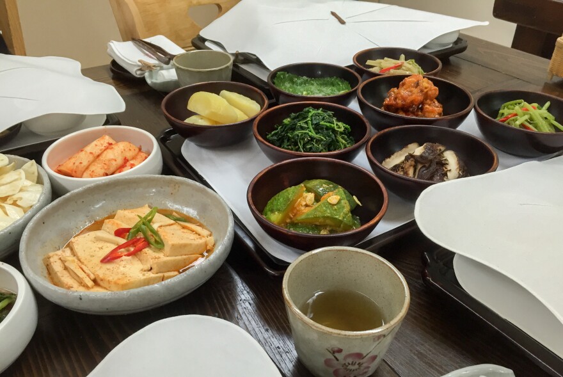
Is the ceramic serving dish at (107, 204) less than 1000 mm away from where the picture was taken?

Yep.

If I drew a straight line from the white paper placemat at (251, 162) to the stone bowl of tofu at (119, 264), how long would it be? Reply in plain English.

Roughly 192 mm in a straight line.

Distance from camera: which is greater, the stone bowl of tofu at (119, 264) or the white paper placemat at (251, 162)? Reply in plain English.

The more distant is the white paper placemat.

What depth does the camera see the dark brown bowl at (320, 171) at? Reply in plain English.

About 488 mm.

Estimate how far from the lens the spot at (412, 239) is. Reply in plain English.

It's 454 mm away.

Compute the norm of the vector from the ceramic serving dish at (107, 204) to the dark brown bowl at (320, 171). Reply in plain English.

Close to 180 mm.

